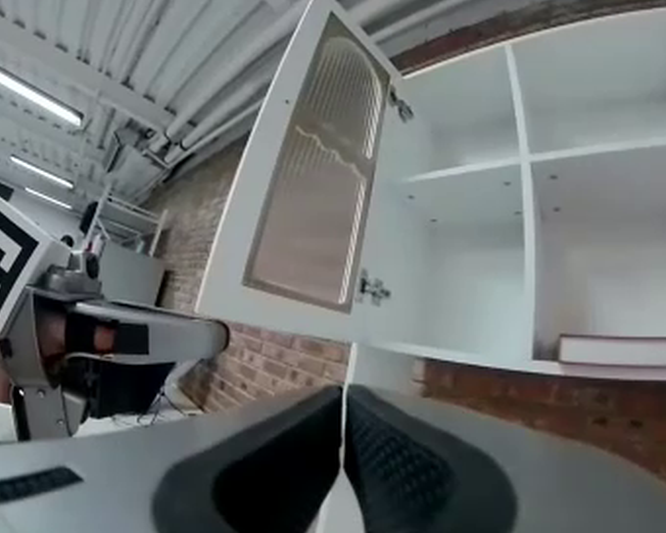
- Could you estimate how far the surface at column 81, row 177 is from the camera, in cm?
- About 363.6 centimeters.
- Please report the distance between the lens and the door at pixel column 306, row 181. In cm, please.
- About 43.7 centimeters.
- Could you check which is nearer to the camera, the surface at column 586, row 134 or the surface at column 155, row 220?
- The surface at column 586, row 134.
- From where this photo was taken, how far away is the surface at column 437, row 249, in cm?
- About 71.2 centimeters.
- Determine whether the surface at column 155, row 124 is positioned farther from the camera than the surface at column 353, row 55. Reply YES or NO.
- YES.
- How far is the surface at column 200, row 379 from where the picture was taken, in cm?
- About 144.2 centimeters.
